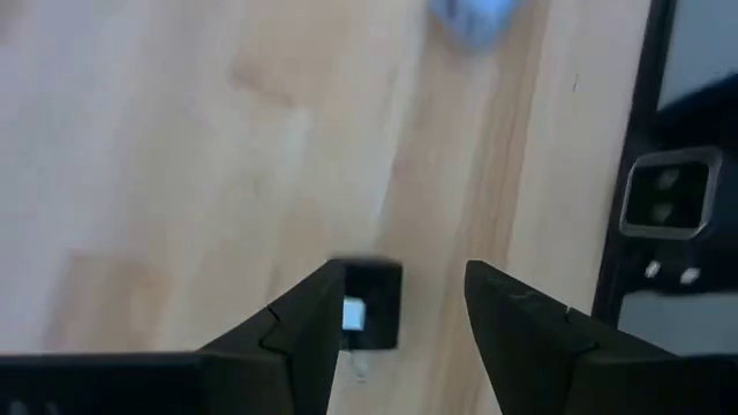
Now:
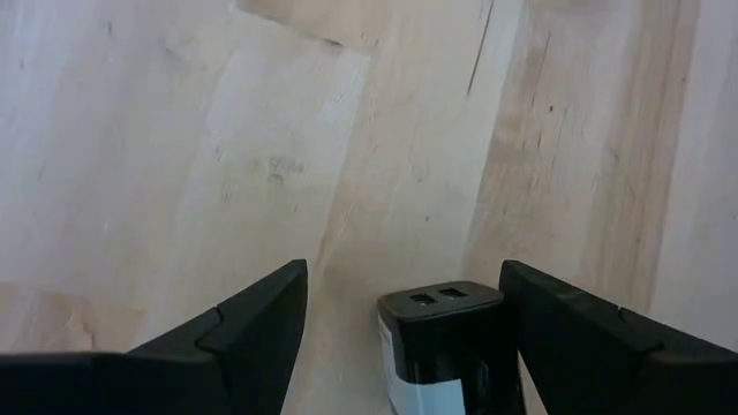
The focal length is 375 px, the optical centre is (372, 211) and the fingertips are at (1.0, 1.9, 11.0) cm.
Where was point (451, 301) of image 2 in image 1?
[363, 263]
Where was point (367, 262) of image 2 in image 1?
[312, 236]
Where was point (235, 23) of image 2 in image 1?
[230, 95]
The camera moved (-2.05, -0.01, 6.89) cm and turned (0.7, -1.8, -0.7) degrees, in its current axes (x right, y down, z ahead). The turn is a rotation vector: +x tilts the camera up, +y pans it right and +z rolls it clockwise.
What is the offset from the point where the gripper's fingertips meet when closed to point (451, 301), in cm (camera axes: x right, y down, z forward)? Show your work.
Same point in image 1: (363, 263)
Lens distortion: small
Without the rotation = (363, 263) rotated by (-0.7, 1.8, 0.7) degrees = (374, 268)
Shift in x = 374 − 451 = -77 px
Pixels from centre = 374 − 372 = 2 px
Depth = (focal length × move right − pixels from centre × move ahead) ÷ shift = (375 × (-2.05) − 2 × 6.89) ÷ (-77) = (-768.75 − 13.78) ÷ (-77) = -782.53 ÷ (-77) = 10.2 cm
Right of the camera = (x − centre x) × depth ÷ focal length = (451 − 372) × 10.2 ÷ 375 = 2.1 cm
Down from the camera = (y − centre y) × depth ÷ focal length = (301 − 211) × 10.2 ÷ 375 = 2.4 cm
From the fingertips = (right, down, depth) − fingertips = (2.1, 2.4, 10.2) − (1.0, 1.9, 11.0) = (1.1, 0.5, -0.8) cm
Would the fingertips close on that exact spot? yes
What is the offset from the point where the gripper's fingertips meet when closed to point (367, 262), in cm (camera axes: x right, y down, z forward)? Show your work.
Same point in image 1: (312, 236)
Lens distortion: small
Without the rotation = (312, 236) rotated by (-0.7, 1.8, 0.7) degrees = (324, 240)
Shift in x = 324 − 367 = -43 px
Pixels from centre = 324 − 372 = -48 px
Depth = (focal length × move right − pixels from centre × move ahead) ÷ shift = (375 × (-2.05) − (-48) × 6.89) ÷ (-43) = (-768.75 − (-330.72)) ÷ (-43) = -438.03 ÷ (-43) = 10.2 cm
Right of the camera = (x − centre x) × depth ÷ focal length = (367 − 372) × 10.2 ÷ 375 = -0.1 cm
Down from the camera = (y − centre y) × depth ÷ focal length = (262 − 211) × 10.2 ÷ 375 = 1.4 cm
From the fingertips = (right, down, depth) − fingertips = (-0.1, 1.4, 10.2) − (1.0, 1.9, 11.0) = (-1.1, -0.5, -0.8) cm
Would the fingertips close on that exact spot? yes
